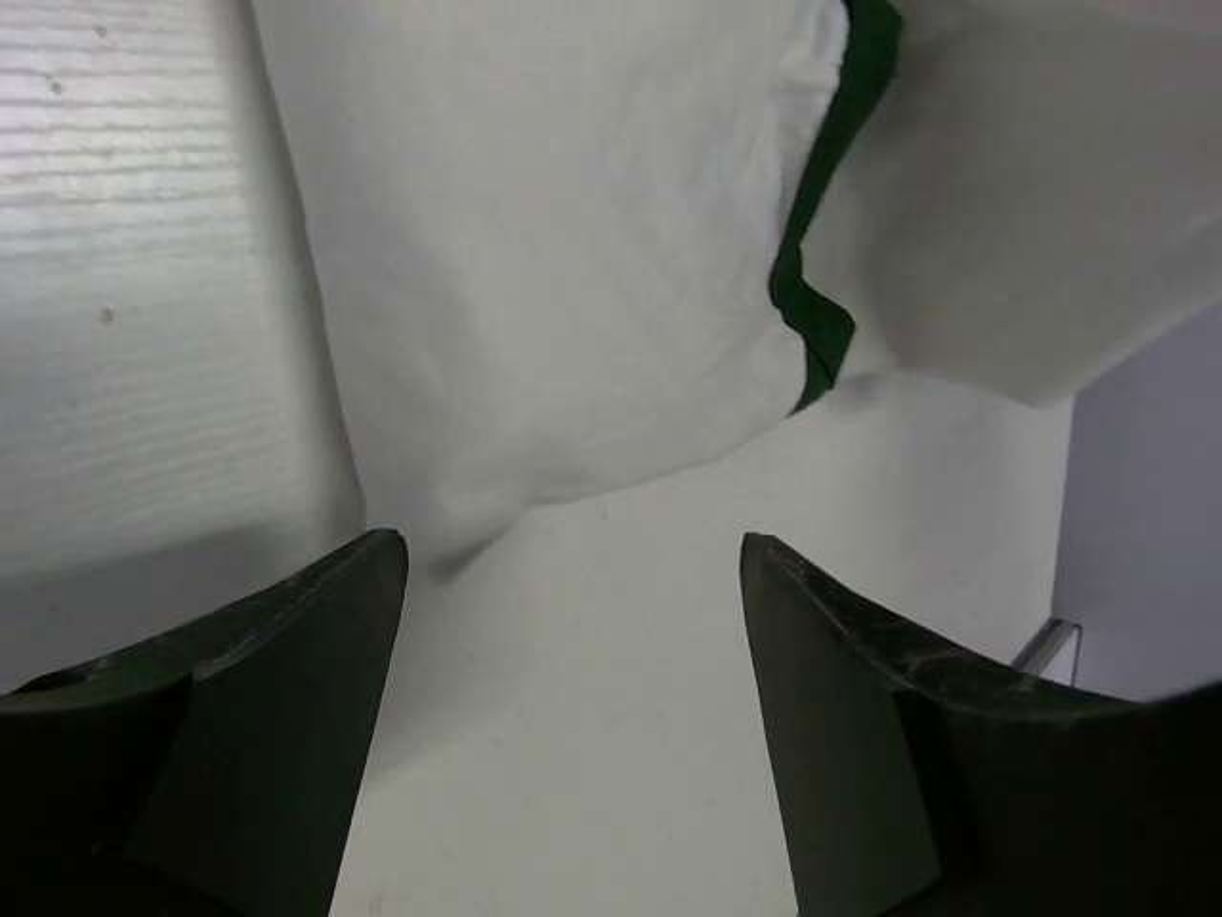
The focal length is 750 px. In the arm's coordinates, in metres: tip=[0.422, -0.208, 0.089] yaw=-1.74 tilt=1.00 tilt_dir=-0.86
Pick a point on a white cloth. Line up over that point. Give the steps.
White cloth: pixel (1016, 228)
Spot straight below the gripper: (459, 516)
Offset right in the picture ~ 0.203 m
Offset up in the picture ~ 0.079 m
Picture right, in the arm's axes = (cos(yaw), sin(yaw)) = (cos(-1.74), sin(-1.74)) = (-0.168, -0.986)
Picture up, in the arm's axes = (-sin(yaw), cos(yaw)) = (0.986, -0.168)
Move = offset right * picture right + offset up * picture up = 0.203 * (-0.168, -0.986) + 0.079 * (0.986, -0.168) = (0.044, -0.213) m
New position = tip + move = (0.422, -0.208) + (0.044, -0.213) = (0.466, -0.421) m
Distance to move = sqrt(0.044**2 + (-0.213)**2) = 0.217 m
Already lined up (within 0.02 m)? 0.217 >= 0.02, so no
